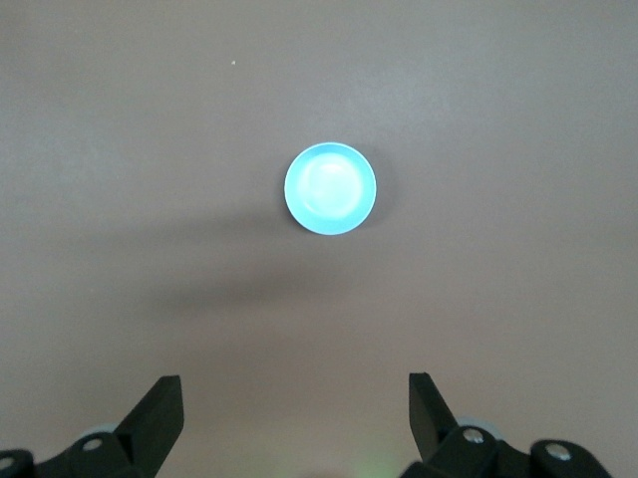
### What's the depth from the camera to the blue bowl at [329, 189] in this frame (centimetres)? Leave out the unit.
53.9

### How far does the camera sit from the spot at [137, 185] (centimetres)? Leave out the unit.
54.8

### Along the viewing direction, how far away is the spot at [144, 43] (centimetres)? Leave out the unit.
50.5

